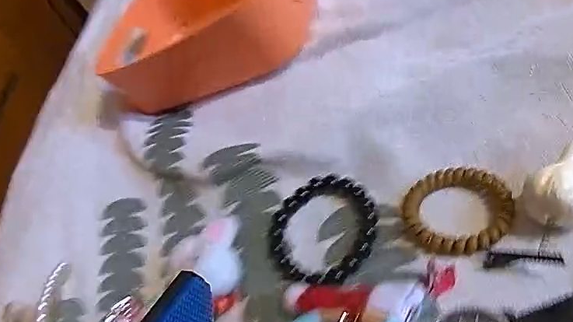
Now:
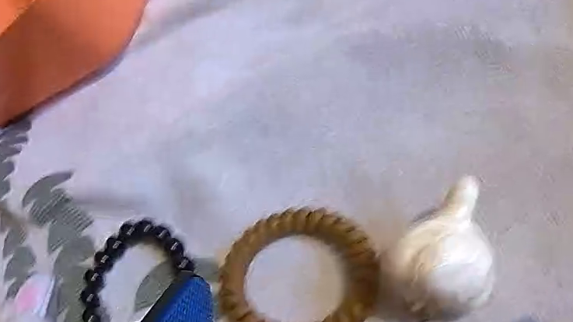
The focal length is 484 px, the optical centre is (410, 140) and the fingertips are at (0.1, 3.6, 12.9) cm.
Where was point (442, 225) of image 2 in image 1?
[563, 165]
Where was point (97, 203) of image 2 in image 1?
[288, 164]
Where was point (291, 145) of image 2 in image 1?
[447, 126]
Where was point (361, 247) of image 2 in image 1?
[502, 190]
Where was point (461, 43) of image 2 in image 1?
[562, 65]
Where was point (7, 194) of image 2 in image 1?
[179, 161]
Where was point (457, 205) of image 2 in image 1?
[571, 154]
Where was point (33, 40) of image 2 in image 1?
[216, 45]
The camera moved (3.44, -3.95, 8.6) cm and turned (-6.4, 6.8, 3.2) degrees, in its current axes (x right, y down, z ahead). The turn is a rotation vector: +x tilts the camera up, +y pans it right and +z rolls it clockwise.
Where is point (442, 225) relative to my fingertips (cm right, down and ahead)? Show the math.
Same point in image 1: (563, 165)
Lens distortion: small
Corrected for the turn = (563, 165) rotated by (6.4, -6.8, -3.2) degrees = (502, 104)
Shift in y = 104 − 225 = -121 px
Pixels from centre = 104 − 140 = -36 px
Depth = (focal length × move down − pixels from centre × move ahead) ÷ shift = (484 × (-3.95) − (-36) × 8.6) ÷ (-121) = (-1911.8 − (-309.6)) ÷ (-121) = -1602.2 ÷ (-121) = 13.2 cm
Right of the camera = (x − centre x) × depth ÷ focal length = (442 − 410) × 13.2 ÷ 484 = 0.9 cm
Down from the camera = (y − centre y) × depth ÷ focal length = (225 − 140) × 13.2 ÷ 484 = 2.3 cm
From the fingertips = (right, down, depth) − fingertips = (0.9, 2.3, 13.2) − (0.1, 3.6, 12.9) = (0.8, -1.3, 0.3) cm
If I closed now, would that point be between the fingertips? maybe
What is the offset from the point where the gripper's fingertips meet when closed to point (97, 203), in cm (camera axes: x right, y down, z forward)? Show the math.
Same point in image 1: (288, 164)
Lens distortion: too large to triangulate
Depth by eye ≈ 18.4 cm
Right of the camera ≈ -14.1 cm
Down from the camera ≈ 2.9 cm
From the fingertips = (right, down, depth) − fingertips = (-14.1, 2.9, 18.4) − (0.1, 3.6, 12.9) = (-14.2, -0.7, 5.5) cm
If I closed now, would that point be between the fingertips? no
